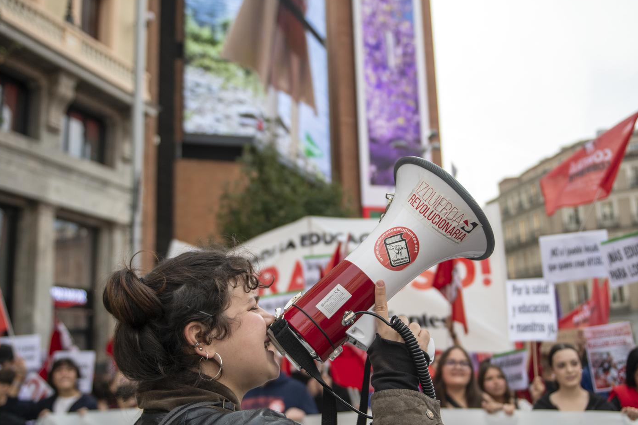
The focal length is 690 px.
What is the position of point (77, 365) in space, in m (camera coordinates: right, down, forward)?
(-2.45, 1.56, 7.10)

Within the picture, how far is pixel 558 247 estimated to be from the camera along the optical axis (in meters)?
6.52

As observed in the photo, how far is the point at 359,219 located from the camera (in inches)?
301

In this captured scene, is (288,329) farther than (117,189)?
No

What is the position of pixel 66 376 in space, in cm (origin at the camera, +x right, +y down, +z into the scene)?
(-217, 142, 600)

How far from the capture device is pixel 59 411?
19.1 ft

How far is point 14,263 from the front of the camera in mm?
15010

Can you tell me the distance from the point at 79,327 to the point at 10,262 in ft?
8.00

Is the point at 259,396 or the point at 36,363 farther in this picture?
the point at 36,363

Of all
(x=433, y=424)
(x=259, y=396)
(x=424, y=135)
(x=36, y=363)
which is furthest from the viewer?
(x=424, y=135)

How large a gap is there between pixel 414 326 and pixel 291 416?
3319 mm

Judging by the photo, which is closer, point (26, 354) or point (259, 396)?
point (259, 396)

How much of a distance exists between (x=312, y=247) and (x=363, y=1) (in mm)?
34192

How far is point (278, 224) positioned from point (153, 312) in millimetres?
17872

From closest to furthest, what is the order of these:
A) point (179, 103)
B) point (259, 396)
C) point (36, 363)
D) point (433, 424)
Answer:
1. point (433, 424)
2. point (259, 396)
3. point (36, 363)
4. point (179, 103)

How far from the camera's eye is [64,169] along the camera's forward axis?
1577cm

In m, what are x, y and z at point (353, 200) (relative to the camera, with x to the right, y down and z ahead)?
(1.40, -0.47, 27.95)

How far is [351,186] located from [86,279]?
20333mm

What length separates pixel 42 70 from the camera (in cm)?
1564

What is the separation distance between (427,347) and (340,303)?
260 millimetres

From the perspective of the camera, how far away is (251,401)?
4981 millimetres

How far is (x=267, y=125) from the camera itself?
23077 mm

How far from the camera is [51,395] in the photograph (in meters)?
6.02
